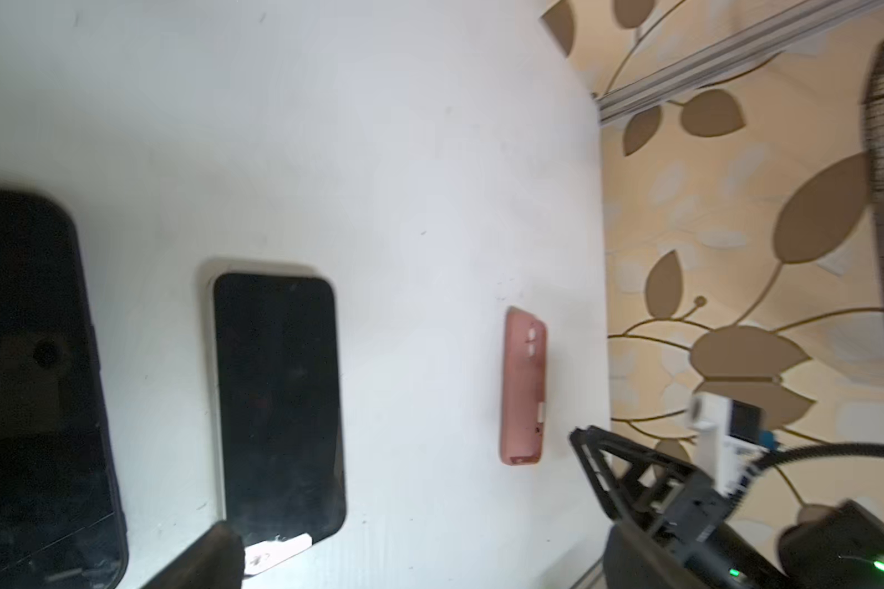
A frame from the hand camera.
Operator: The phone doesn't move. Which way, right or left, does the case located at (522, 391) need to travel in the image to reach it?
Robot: Left.
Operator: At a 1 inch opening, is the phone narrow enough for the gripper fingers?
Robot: No.
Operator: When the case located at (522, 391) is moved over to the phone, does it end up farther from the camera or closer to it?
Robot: Closer.
